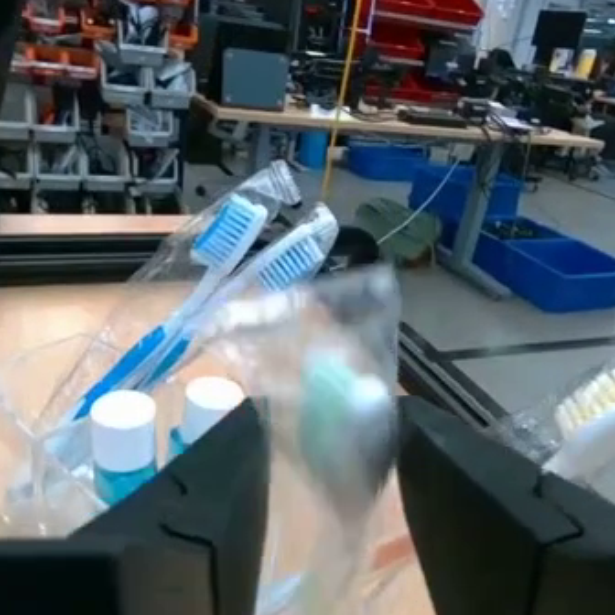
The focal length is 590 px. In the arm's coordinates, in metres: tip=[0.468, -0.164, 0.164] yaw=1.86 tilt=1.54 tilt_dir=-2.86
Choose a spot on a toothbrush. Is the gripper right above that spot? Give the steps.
Toothbrush: pixel (290, 260)
Where the gripper would land: below the picture
Gap right in the picture ≈ -0.005 m
Gap up in the picture ≈ 0.091 m
Picture right, in the arm's axes = (cos(yaw), sin(yaw)) = (cos(1.86), sin(1.86)) = (-0.285, 0.958)
Picture up, in the arm's axes = (-sin(yaw), cos(yaw)) = (-0.958, -0.285)
Move = gap right × picture right + gap up × picture up = -0.005 × (-0.285, 0.958) + 0.091 × (-0.958, -0.285) = (-0.086, -0.031) m
New position = tip + move = (0.468, -0.164) + (-0.086, -0.031) = (0.382, -0.195) m
Distance to move = √((-0.086)² + (-0.031)²) = 0.091 m
Lined up (within 0.02 m)? 0.091 ≥ 0.02, so no
